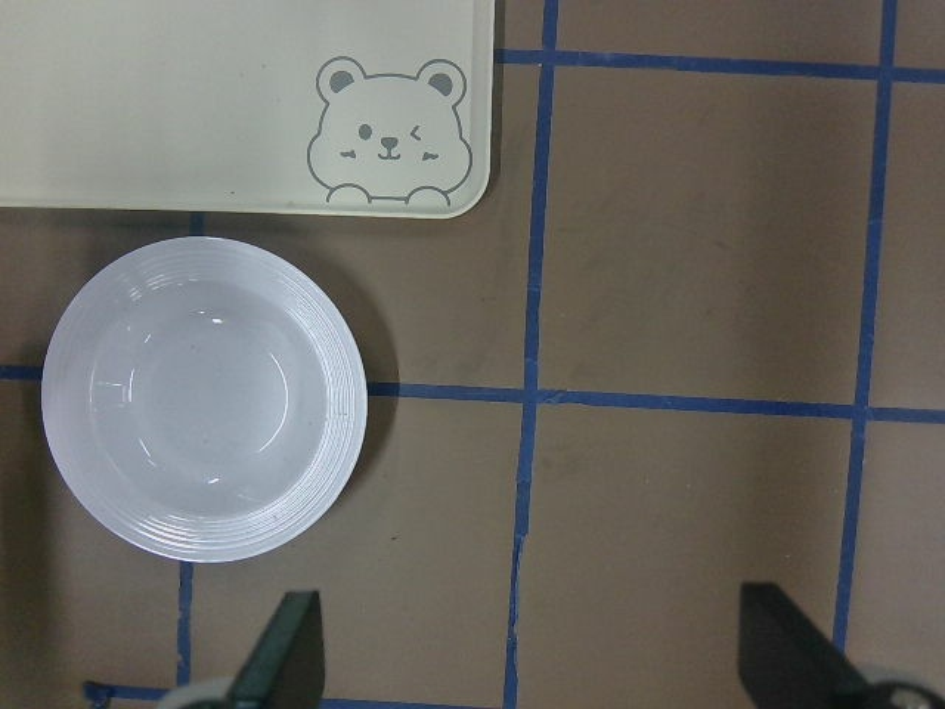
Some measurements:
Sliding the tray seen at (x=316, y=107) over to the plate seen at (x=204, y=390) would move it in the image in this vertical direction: down.
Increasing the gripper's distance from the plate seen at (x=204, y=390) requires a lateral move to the right.
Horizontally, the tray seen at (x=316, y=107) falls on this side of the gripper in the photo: left
